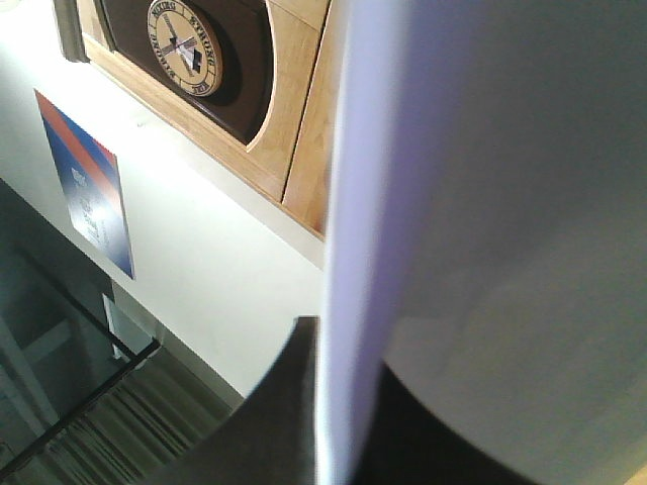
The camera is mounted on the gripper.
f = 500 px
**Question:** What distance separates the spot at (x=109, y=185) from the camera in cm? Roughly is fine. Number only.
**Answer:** 135

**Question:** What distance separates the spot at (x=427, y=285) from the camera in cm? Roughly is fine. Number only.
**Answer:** 27

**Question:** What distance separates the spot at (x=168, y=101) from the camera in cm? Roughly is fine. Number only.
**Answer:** 99

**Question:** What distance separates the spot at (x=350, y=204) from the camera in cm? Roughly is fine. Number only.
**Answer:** 11

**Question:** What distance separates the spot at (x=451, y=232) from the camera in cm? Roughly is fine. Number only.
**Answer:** 27

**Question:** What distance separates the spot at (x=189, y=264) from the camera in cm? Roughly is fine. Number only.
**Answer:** 133

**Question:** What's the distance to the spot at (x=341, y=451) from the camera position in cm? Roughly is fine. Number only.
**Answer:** 9

